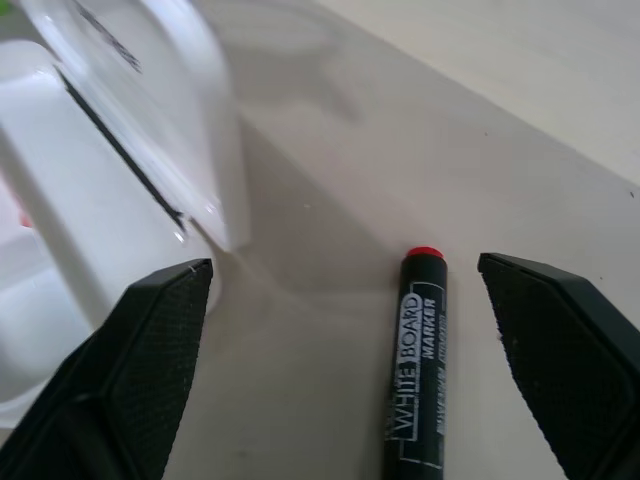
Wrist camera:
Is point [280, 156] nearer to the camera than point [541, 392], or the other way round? point [541, 392]
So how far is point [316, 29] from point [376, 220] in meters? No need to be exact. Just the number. 0.18
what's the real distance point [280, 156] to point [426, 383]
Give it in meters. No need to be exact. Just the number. 0.13
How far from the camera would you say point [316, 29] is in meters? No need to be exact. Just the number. 0.28
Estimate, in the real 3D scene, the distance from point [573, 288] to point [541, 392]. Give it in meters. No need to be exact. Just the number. 0.02
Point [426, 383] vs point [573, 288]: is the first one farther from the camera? Yes
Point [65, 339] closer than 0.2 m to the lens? Yes
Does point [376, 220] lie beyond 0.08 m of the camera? Yes
